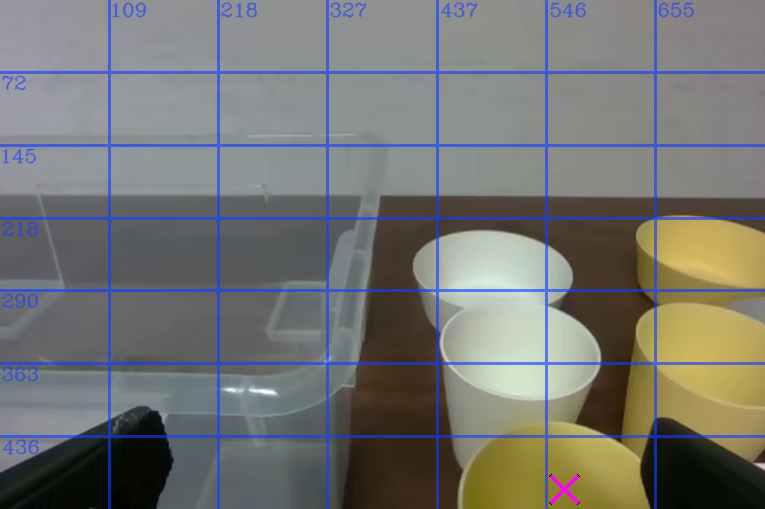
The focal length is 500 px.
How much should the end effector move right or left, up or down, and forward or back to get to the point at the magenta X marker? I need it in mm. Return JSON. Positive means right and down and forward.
{"right_mm": 66, "down_mm": 90, "forward_mm": 73}
